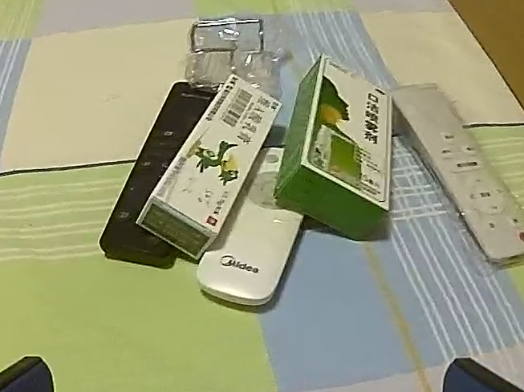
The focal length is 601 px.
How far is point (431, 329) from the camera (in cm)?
29.1
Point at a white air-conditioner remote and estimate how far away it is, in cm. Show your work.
Position in the image: (252, 256)
Opposite edges: (235, 216), (295, 250)
Size in the image = √((295 − 235)² + (250 − 216)²) = 69 px
True size ≈ 3.7 cm
Depth = focal length × true size ÷ size in the image = 601 × 3.7 ÷ 69 = 32.2 cm
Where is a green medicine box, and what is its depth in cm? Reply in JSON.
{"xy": [336, 151], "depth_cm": 32.0}
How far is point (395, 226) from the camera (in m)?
0.339
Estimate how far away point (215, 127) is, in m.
0.340
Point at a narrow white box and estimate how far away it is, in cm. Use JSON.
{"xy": [212, 171], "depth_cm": 31.8}
